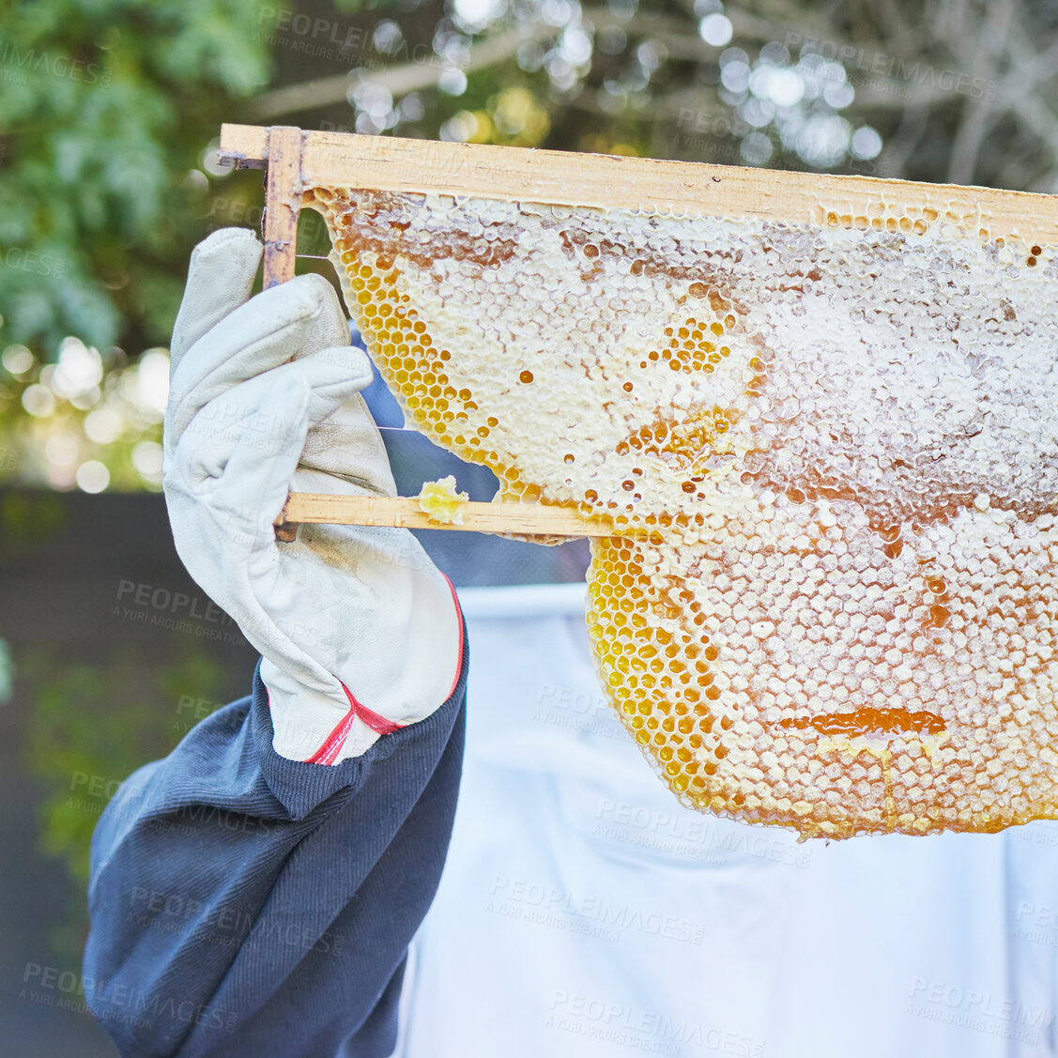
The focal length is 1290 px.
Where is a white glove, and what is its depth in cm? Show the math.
Pixel: (238, 479)
Endpoints: (208, 238), (373, 739)
Size in pixels = √((373 - 208)² + (739 - 238)²) = 527 px
Actual size ≈ 19.3 cm
Depth = focal length × actual size / size in pixels = 1290 × 19.3 / 527 = 47.2 cm
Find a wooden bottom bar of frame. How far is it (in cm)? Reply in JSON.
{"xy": [591, 527], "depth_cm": 48.5}
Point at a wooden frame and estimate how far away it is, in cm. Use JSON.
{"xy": [821, 206], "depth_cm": 49.6}
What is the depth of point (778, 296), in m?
0.50
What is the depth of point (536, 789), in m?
0.70
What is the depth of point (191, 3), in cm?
86.1
